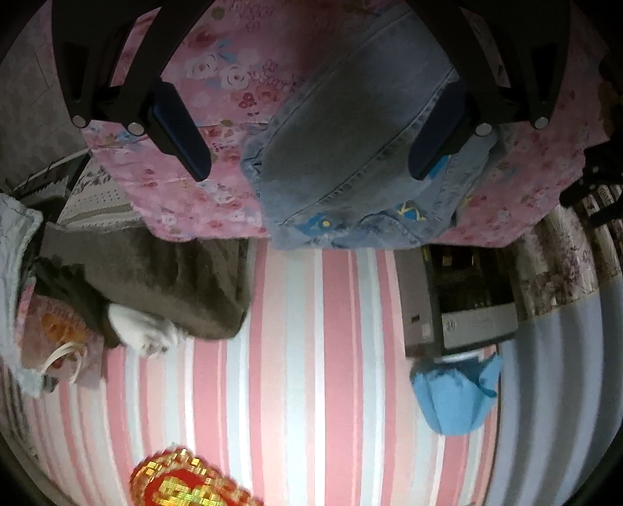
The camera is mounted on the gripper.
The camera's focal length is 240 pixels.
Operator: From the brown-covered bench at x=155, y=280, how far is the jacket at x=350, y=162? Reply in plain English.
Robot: That's roughly 486 mm.
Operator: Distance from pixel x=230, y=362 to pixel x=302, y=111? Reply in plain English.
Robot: 898 mm or so.
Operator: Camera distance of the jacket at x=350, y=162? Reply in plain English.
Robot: Roughly 219 mm from the viewpoint.
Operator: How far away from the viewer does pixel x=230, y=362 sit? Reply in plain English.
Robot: Close to 822 mm.
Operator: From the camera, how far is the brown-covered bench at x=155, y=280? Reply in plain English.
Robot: I'd estimate 461 mm.
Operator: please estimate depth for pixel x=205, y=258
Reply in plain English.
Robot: That's 564 mm.
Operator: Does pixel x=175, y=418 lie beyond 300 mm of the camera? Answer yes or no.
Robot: Yes
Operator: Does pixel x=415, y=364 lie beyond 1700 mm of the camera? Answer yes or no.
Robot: No
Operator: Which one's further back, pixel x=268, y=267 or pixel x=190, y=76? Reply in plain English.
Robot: Pixel x=268, y=267, by depth.
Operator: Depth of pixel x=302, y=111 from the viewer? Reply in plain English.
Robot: The camera is 189 mm from pixel x=302, y=111.
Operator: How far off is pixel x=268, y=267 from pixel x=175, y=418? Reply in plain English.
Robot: They're about 798 mm apart.
